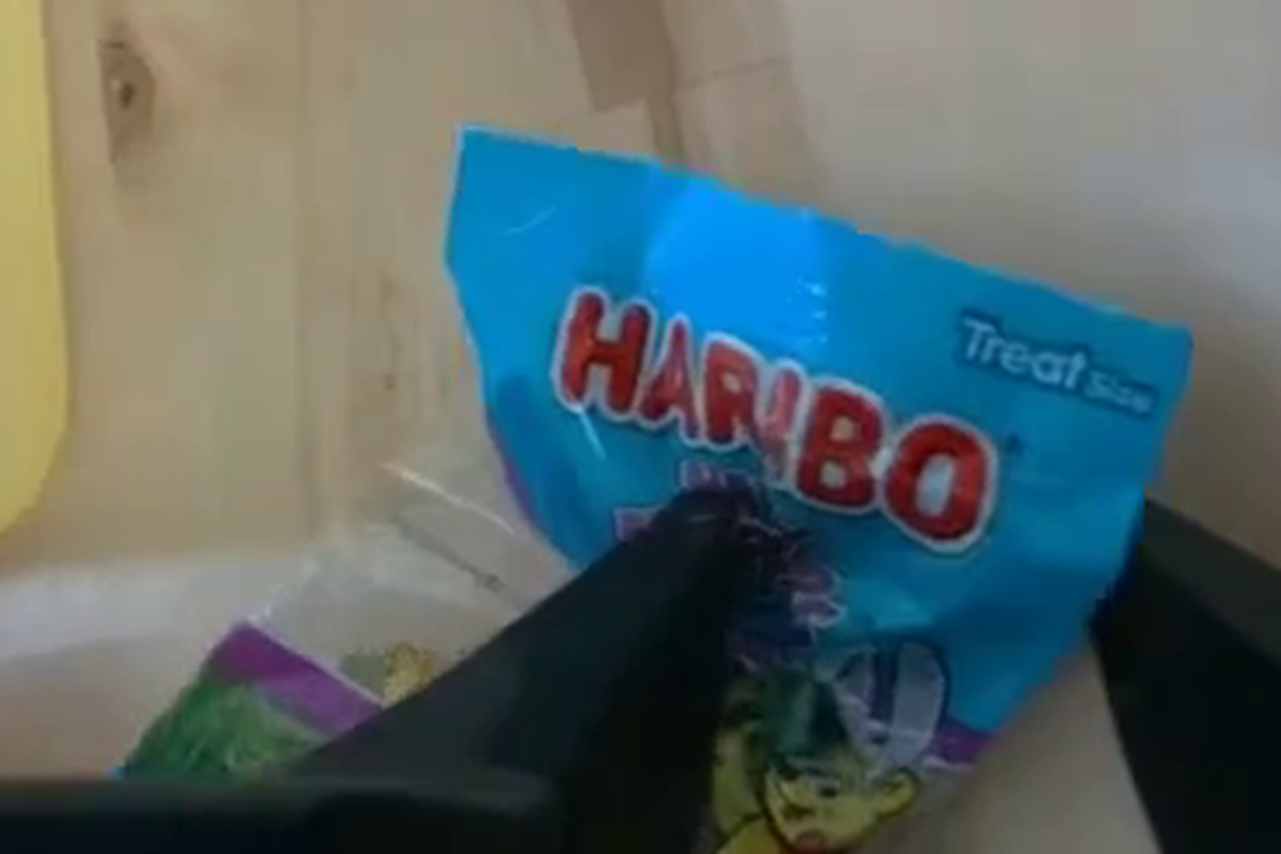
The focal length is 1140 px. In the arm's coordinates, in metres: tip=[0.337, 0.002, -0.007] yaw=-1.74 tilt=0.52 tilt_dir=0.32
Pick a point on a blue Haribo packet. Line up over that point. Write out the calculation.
Blue Haribo packet: at (820, 418)
Spot straight below the gripper: (916, 540)
Gap right in the image ≈ -0.004 m
Gap up in the image ≈ 0.011 m
Image right, in the arm's axes = (cos(yaw), sin(yaw)) = (cos(-1.74), sin(-1.74)) = (-0.168, -0.986)
Image up, in the arm's axes = (-sin(yaw), cos(yaw)) = (0.986, -0.168)
Move = gap right × image right + gap up × image up = -0.004 × (-0.168, -0.986) + 0.011 × (0.986, -0.168) = (0.012, 0.002) m
Target = tip + move = (0.337, 0.002) + (0.012, 0.002) = (0.349, 0.004) m
Length of the move = √(0.012² + 0.002²) = 0.012 m
Lined up before moving (within 0.02 m)? 0.012 < 0.02, so yes
